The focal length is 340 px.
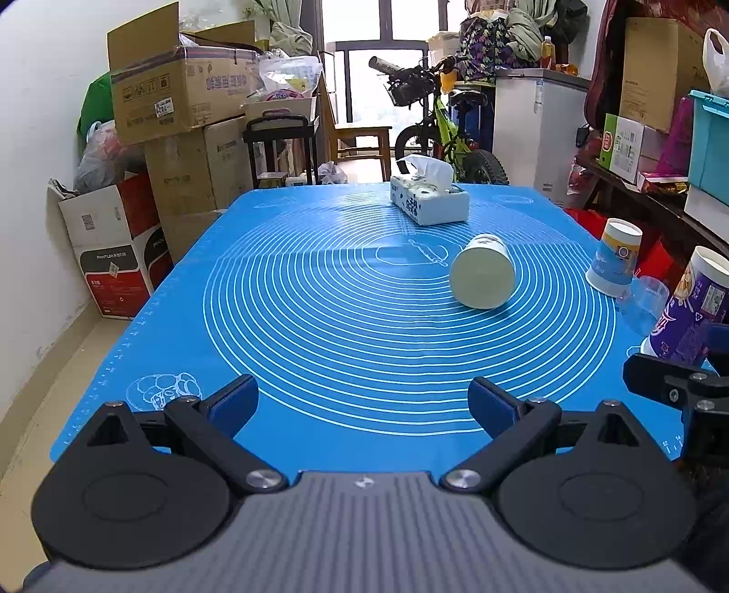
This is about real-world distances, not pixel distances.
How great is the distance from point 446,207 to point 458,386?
33.2 centimetres

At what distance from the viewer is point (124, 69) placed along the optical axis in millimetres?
571

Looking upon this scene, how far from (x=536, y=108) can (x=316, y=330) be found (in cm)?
151.5

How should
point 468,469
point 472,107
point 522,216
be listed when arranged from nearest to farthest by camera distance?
point 468,469, point 522,216, point 472,107

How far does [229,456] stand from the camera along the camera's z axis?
66 mm

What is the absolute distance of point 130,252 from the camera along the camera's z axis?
35.65 inches

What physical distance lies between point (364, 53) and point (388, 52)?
0.22 m

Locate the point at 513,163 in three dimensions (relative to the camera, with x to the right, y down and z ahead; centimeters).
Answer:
(79.2, -71.8, 160.9)

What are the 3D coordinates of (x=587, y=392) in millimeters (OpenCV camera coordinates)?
(190, 81, 240)

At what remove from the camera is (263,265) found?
1.424ft

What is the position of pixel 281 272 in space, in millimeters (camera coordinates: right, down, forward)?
(-106, -32, 418)

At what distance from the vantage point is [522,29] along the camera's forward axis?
51.91 inches

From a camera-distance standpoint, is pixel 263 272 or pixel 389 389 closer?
pixel 389 389

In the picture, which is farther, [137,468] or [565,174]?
[565,174]

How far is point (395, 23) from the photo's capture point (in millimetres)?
2354

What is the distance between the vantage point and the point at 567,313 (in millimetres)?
330

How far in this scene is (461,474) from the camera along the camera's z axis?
0.202 ft

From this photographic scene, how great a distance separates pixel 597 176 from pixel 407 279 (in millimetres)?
1162

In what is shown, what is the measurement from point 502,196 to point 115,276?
4.013ft

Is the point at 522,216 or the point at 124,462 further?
the point at 522,216

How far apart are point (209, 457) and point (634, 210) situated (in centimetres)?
143.2

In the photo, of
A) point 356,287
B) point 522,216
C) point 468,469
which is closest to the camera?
point 468,469

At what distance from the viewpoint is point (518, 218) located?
21.91 inches
